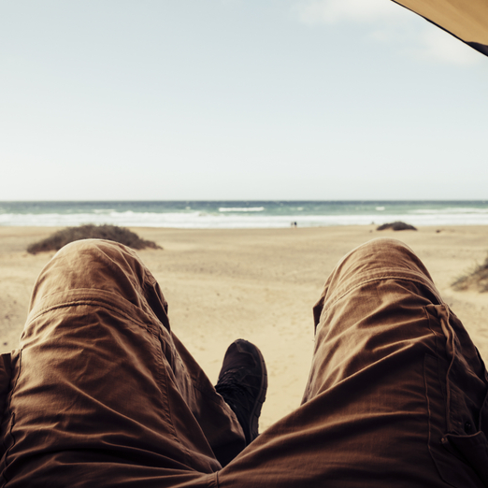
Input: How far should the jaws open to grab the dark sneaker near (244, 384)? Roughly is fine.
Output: It's about 112 mm across.
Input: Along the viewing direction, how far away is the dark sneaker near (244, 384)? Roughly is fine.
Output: I'd estimate 1131 mm.
